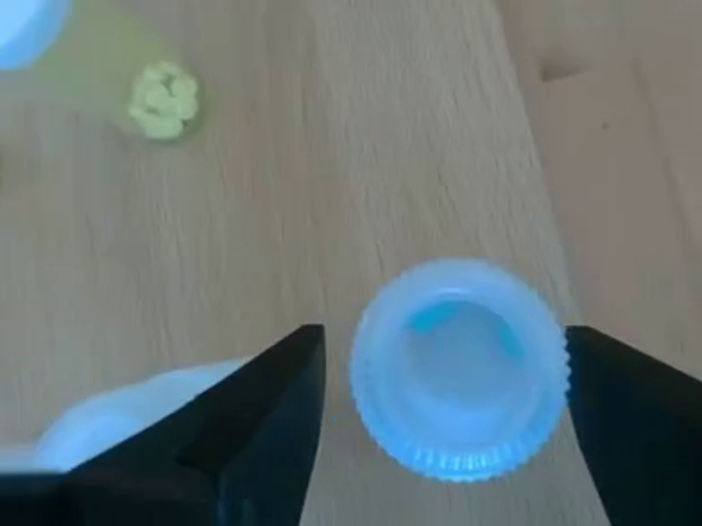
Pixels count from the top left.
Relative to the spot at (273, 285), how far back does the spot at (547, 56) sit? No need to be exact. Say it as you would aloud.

Thirteen centimetres

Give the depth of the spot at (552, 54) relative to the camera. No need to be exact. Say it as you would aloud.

Twenty-eight centimetres

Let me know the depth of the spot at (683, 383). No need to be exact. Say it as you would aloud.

Seven centimetres

